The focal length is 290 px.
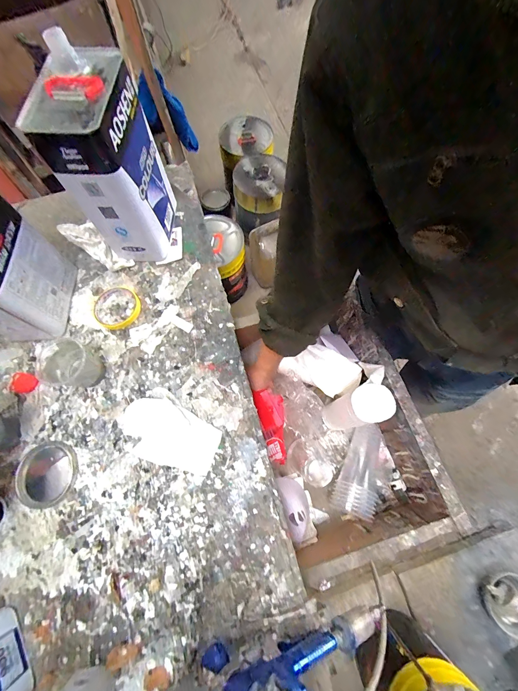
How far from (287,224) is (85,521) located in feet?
1.70

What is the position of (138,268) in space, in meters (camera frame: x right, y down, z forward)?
(-0.247, -0.158, 0.586)

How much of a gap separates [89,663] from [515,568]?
148.1 centimetres

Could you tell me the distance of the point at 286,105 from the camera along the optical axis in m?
1.94

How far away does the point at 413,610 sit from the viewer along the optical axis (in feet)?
3.39

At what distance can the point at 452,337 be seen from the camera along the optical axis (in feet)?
1.02

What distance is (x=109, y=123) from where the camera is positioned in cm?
37.5

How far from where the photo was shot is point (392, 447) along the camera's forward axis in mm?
645

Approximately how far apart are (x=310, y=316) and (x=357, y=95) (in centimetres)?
28.3

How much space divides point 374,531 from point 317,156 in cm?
59.9

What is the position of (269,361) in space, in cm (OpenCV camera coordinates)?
(1.9, 3.0, 54.4)

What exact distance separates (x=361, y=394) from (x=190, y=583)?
397 mm

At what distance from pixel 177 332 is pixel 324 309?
0.877ft

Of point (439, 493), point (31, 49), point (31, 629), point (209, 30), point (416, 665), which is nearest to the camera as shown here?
point (31, 629)

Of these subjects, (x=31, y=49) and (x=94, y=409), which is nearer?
(x=94, y=409)

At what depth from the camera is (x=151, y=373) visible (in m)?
0.51

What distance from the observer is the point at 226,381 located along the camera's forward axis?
1.645ft

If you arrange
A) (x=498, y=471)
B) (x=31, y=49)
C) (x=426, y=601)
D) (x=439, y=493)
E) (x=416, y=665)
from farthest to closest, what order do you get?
1. (x=498, y=471)
2. (x=426, y=601)
3. (x=416, y=665)
4. (x=31, y=49)
5. (x=439, y=493)

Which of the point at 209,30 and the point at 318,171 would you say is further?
the point at 209,30

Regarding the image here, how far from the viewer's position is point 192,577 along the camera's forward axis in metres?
0.41

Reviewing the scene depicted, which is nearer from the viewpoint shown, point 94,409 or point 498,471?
point 94,409

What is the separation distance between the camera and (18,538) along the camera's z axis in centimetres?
43.2

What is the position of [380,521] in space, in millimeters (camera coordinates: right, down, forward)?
(242, 350, 572)
